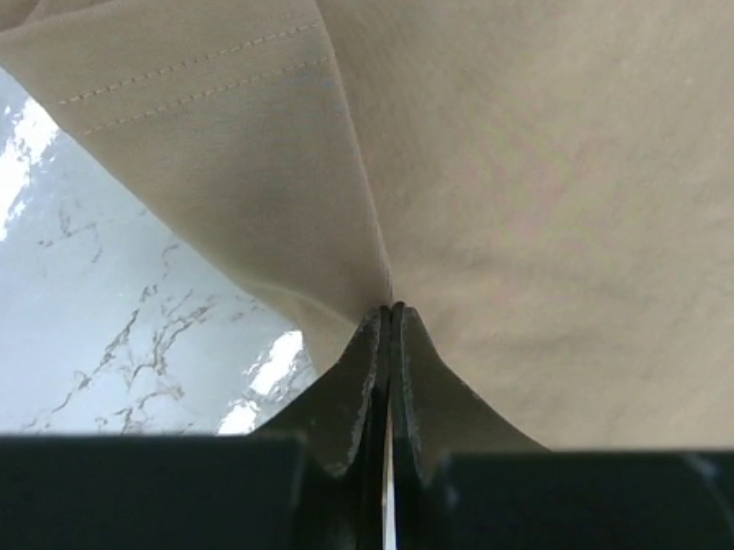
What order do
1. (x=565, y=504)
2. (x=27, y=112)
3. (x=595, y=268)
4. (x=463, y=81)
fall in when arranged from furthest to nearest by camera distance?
(x=595, y=268) > (x=463, y=81) > (x=27, y=112) > (x=565, y=504)

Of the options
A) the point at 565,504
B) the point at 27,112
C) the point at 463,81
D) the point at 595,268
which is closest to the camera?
the point at 565,504

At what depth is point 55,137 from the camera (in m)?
0.145

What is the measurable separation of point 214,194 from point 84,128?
0.031 m

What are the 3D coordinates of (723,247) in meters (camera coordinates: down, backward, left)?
(-0.009, -0.198, -0.113)

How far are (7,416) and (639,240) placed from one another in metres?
0.178

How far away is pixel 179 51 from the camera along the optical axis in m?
0.141

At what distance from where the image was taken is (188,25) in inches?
5.50

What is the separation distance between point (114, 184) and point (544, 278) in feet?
0.386

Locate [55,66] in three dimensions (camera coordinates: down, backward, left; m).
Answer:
(-0.044, -0.137, 0.066)

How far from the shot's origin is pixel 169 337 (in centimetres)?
16.5

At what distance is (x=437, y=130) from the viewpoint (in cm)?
16.5

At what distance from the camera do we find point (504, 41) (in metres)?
0.161

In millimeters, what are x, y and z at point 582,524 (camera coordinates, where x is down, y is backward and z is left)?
(12, -31, -10)

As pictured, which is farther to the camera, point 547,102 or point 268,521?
point 547,102

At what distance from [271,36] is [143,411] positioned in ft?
0.326

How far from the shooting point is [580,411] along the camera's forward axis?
204 millimetres

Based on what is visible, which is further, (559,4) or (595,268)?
(595,268)

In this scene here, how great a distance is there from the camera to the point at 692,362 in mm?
210

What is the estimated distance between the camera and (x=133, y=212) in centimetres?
15.4

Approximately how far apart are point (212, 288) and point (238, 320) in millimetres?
11

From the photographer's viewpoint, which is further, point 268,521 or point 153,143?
point 153,143
